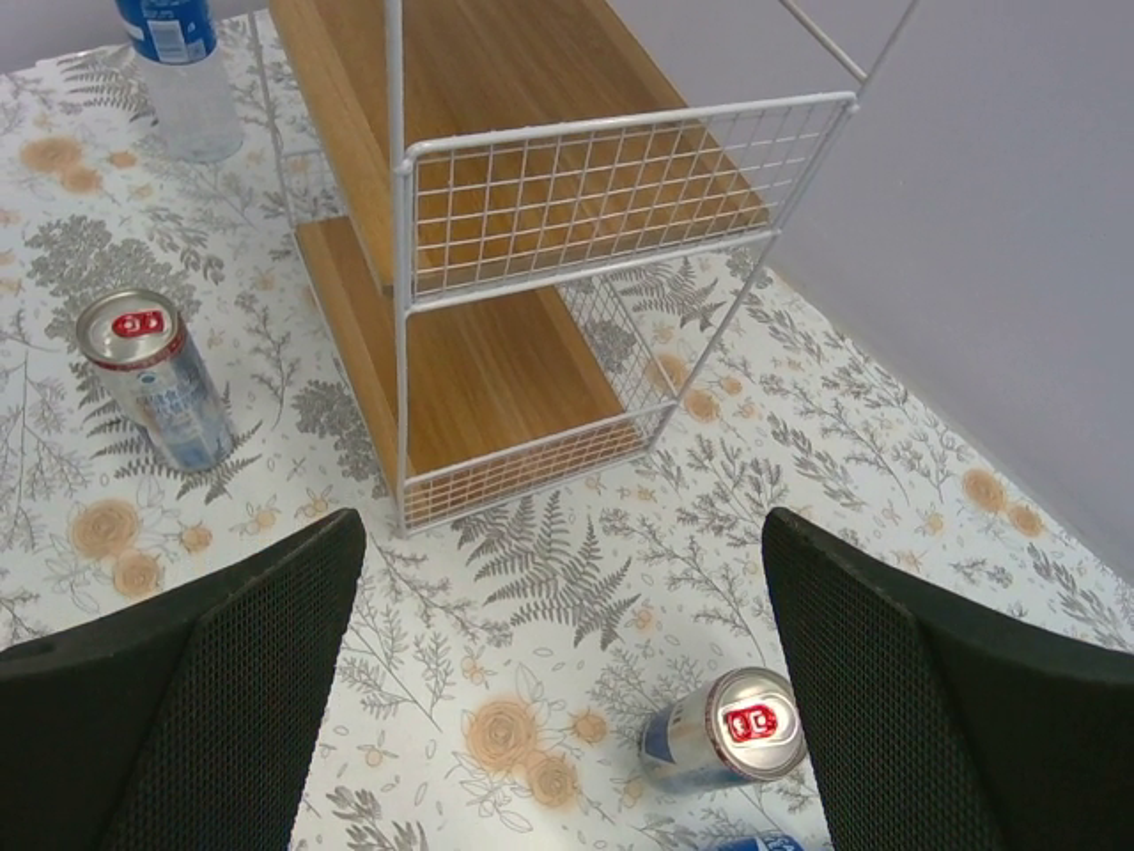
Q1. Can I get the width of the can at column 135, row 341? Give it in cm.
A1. 5.2 cm

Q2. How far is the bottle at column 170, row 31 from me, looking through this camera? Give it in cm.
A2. 51.8 cm

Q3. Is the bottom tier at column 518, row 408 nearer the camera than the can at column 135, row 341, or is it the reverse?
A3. the can

